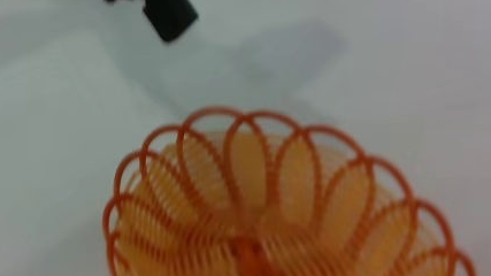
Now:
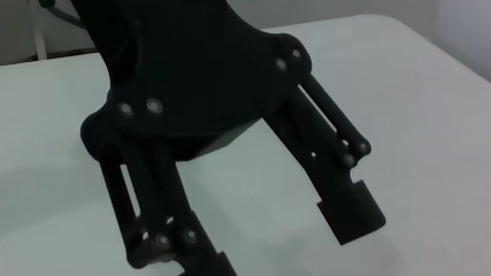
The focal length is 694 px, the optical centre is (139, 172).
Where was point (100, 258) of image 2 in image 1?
[83, 77]
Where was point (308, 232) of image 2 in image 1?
[265, 36]
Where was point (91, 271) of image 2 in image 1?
[76, 88]
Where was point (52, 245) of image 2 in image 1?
[39, 72]
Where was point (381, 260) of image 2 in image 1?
[328, 49]
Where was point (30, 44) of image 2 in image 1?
out of view
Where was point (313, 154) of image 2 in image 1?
out of view
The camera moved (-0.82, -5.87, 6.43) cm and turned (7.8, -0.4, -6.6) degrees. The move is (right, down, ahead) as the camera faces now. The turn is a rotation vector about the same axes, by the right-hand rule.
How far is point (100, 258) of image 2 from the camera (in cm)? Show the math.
Match in image 1: (83, 77)
Lens distortion: small
Corrected for the turn = (83, 77) rotated by (-7.8, 0.4, 6.6) degrees = (94, 166)
Shift in y = 166 - 258 = -92 px
Pixels from centre = 166 - 172 = -6 px
Depth = (focal length × move down - pixels from centre × move ahead) / shift = (694 × (-5.87) - (-6) × 6.43) / (-92) = (-4073.78 - (-38.58)) / (-92) = -4035.2 / (-92) = 43.9 cm
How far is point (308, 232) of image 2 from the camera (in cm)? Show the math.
Match in image 1: (265, 36)
Lens distortion: small
Corrected for the turn = (265, 36) rotated by (-7.8, 0.4, 6.6) degrees = (277, 147)
Shift in y = 147 - 232 = -85 px
Pixels from centre = 147 - 172 = -25 px
Depth = (focal length × move down - pixels from centre × move ahead) / shift = (694 × (-5.87) - (-25) × 6.43) / (-85) = (-4073.78 - (-160.75)) / (-85) = -3913.03 / (-85) = 46.0 cm
